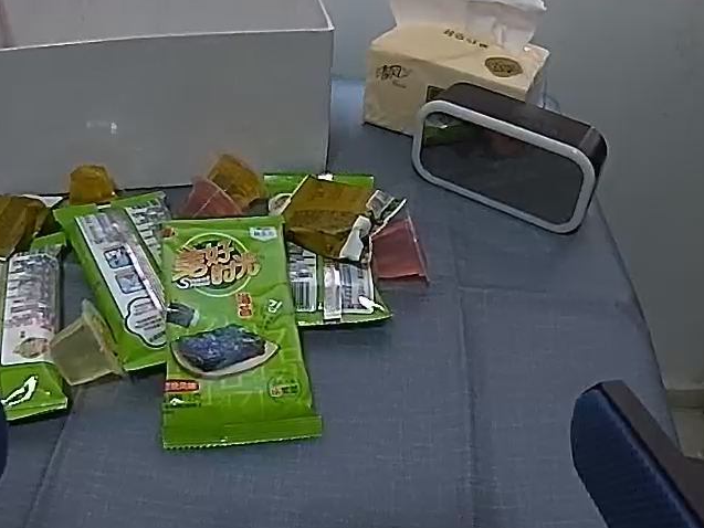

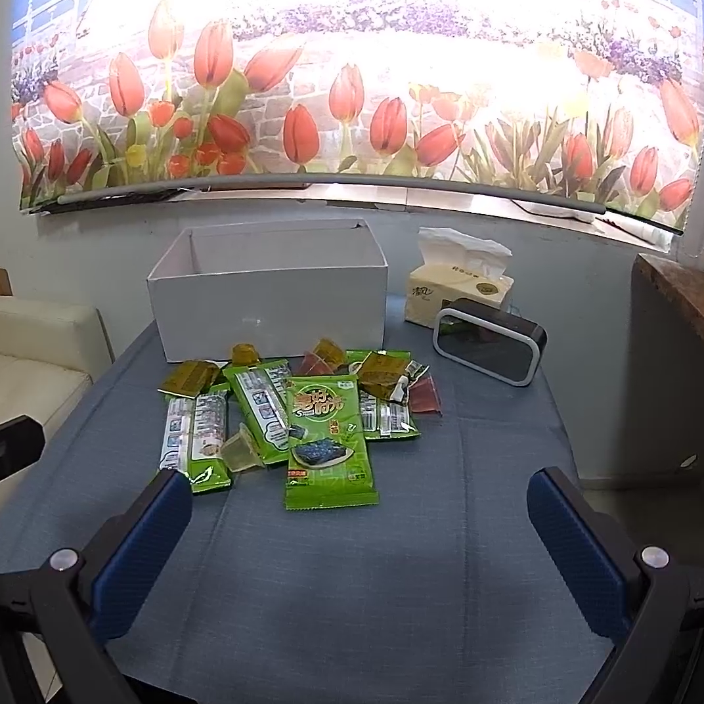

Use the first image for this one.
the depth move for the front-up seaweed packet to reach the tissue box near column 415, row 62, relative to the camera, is farther
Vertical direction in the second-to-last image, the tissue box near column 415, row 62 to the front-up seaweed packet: down.
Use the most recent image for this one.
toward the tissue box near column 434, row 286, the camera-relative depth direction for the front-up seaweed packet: farther
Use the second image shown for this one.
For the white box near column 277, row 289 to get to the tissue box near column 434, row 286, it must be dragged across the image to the right.
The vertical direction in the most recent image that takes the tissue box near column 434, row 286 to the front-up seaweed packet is down.
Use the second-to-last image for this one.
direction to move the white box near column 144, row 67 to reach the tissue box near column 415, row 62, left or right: right
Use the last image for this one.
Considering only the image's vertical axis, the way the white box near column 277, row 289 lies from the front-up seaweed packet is up.
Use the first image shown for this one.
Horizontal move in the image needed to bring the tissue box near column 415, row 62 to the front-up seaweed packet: left.
